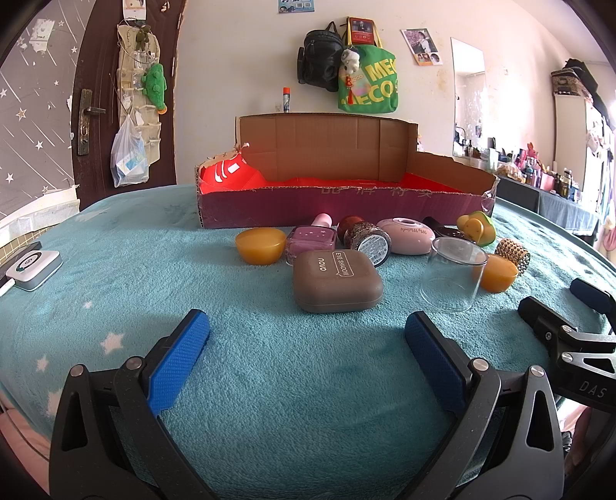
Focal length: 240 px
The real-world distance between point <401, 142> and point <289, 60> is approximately 1037 mm.
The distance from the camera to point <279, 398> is 74 mm.
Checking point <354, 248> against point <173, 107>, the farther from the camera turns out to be point <173, 107>.
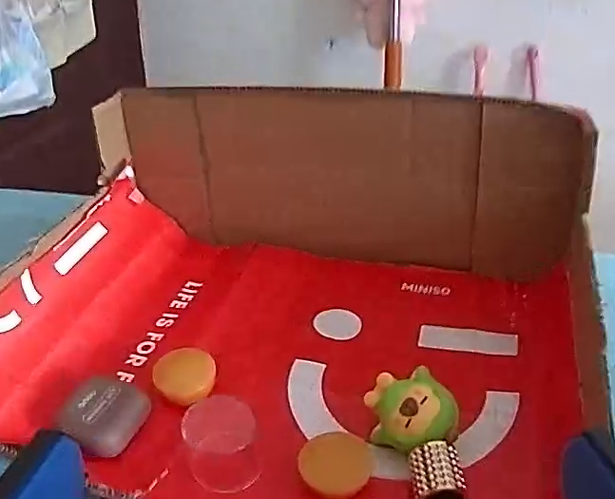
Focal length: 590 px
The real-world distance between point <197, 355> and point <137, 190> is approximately 199 mm.
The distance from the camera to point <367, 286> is 426 mm.
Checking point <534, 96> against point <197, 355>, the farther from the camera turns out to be point <534, 96>.
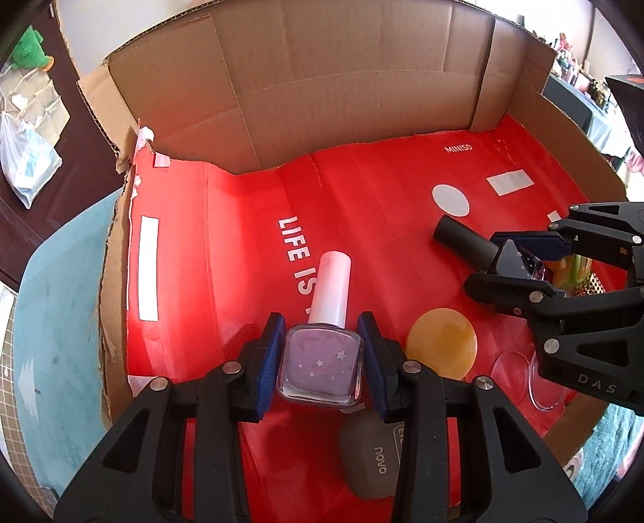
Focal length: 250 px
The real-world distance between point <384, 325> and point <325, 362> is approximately 45 mm.
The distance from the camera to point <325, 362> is 92 mm.
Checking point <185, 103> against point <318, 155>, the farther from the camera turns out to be point <318, 155>.
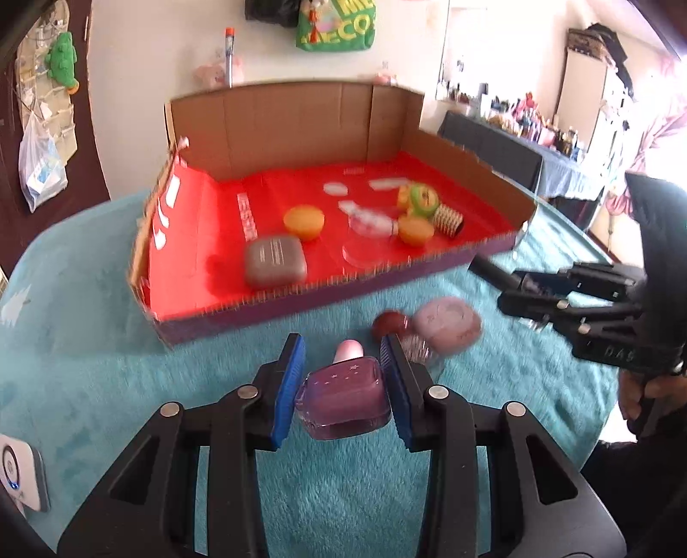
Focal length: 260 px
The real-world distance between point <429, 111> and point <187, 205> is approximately 1429 mm.
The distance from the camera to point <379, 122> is 362 mm.
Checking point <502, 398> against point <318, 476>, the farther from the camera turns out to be point <502, 398>.
